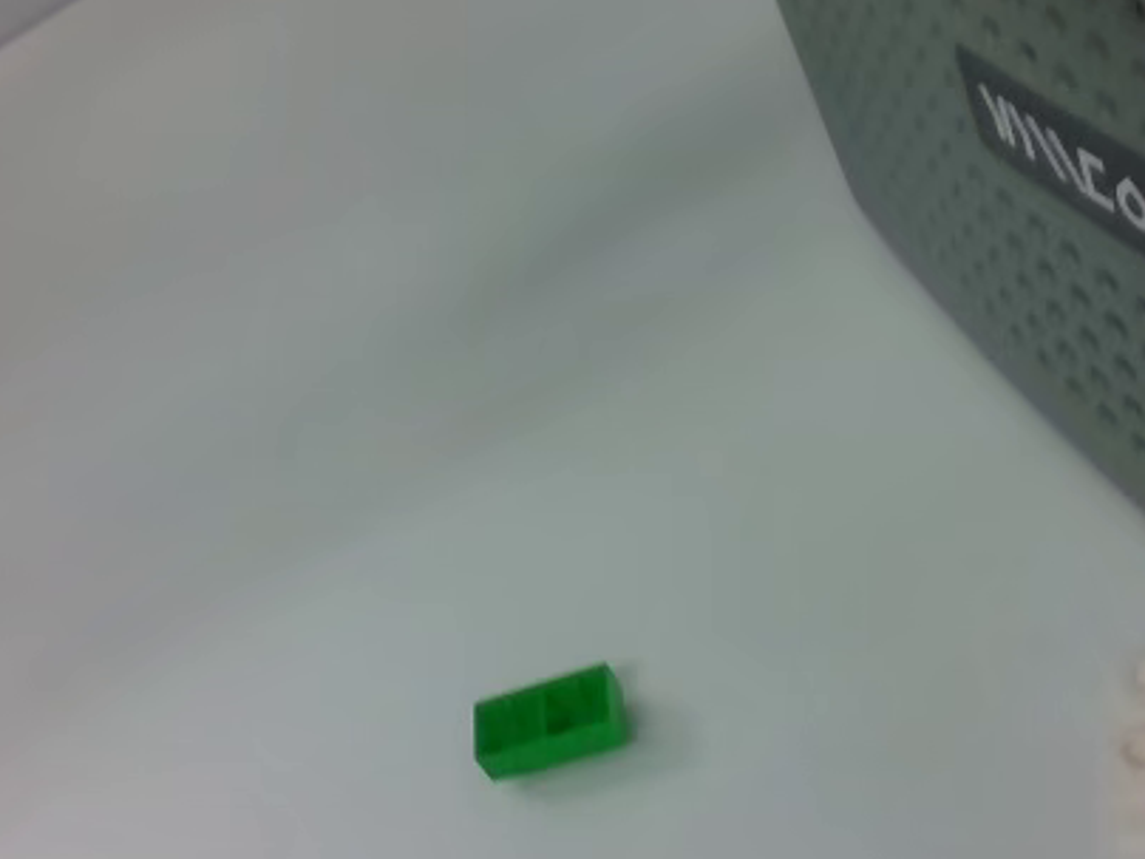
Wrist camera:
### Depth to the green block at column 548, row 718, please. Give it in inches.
14.5 in

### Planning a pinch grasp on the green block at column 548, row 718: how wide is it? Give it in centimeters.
1.8 cm

